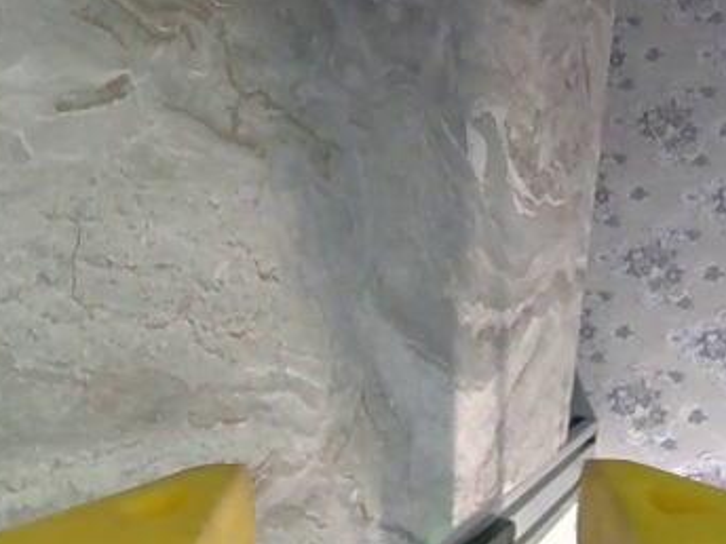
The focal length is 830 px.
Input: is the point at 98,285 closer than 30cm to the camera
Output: Yes
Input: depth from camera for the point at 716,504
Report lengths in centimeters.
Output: 7.7cm
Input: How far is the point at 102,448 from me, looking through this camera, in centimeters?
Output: 22.3cm
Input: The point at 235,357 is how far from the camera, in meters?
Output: 0.266m
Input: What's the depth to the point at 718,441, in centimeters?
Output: 65.9cm
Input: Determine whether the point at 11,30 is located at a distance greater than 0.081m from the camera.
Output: Yes
